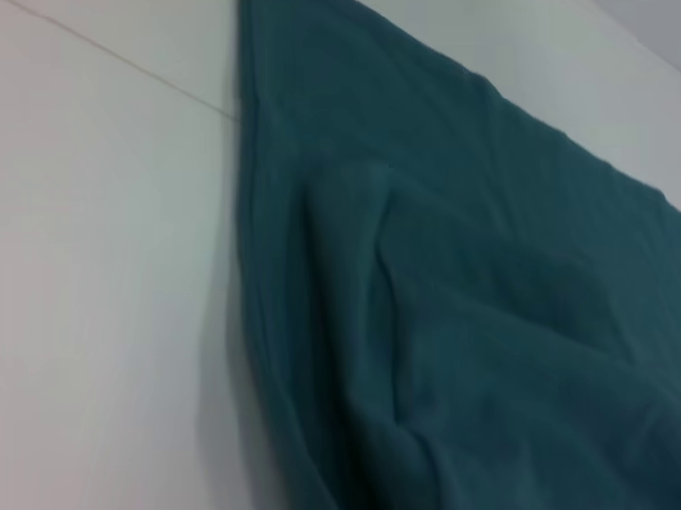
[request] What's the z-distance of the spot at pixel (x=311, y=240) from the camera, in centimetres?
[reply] Looking through the camera, the spot at pixel (x=311, y=240) is about 29.9 cm away.
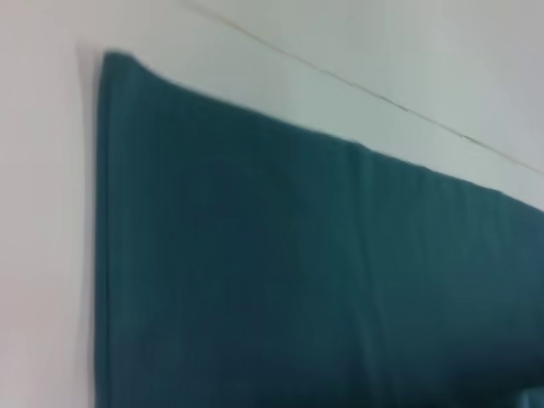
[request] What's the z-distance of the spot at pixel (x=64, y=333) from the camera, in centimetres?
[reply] Looking through the camera, the spot at pixel (x=64, y=333) is about 21.0 cm away.
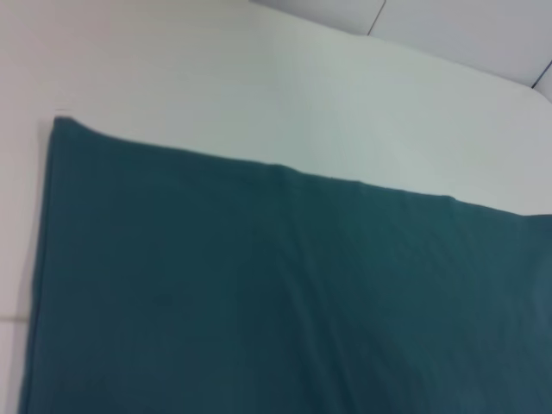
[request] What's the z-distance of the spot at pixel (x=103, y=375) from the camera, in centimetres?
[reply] Looking through the camera, the spot at pixel (x=103, y=375) is about 26.3 cm away.
